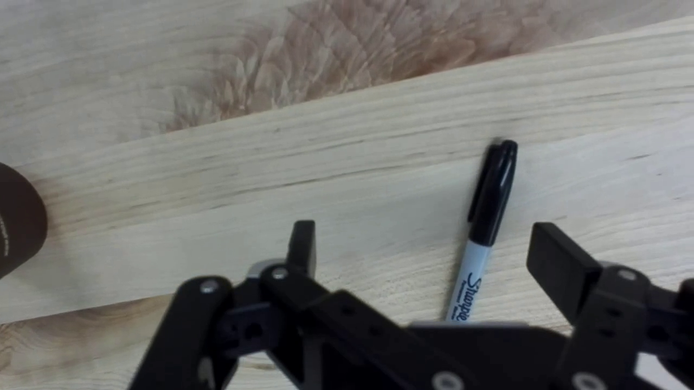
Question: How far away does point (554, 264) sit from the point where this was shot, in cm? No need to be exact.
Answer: 14 cm.

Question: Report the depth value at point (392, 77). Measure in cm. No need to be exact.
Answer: It's 19 cm away.

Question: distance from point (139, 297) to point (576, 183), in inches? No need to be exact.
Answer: roughly 9 in

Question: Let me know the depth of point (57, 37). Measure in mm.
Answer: Approximately 189 mm.

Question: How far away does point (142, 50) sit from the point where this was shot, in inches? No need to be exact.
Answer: Depth: 7 in.

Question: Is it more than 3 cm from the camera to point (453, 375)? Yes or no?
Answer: yes

